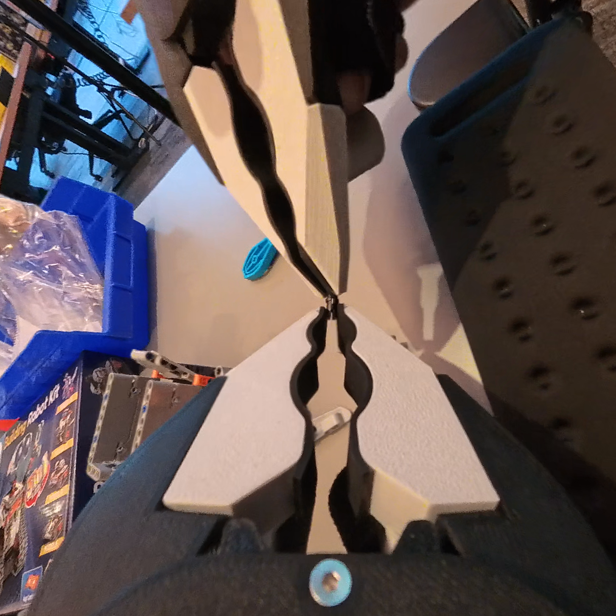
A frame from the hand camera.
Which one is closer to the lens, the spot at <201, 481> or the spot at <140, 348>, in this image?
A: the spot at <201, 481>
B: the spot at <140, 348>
A
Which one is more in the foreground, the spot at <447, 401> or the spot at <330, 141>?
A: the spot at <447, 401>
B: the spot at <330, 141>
A
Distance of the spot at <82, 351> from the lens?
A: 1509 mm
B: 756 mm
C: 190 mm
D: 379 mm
D
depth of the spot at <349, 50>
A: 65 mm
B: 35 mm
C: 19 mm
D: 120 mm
D
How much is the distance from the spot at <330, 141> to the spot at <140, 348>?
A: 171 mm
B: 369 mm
B
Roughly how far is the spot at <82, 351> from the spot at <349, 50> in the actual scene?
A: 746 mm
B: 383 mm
B
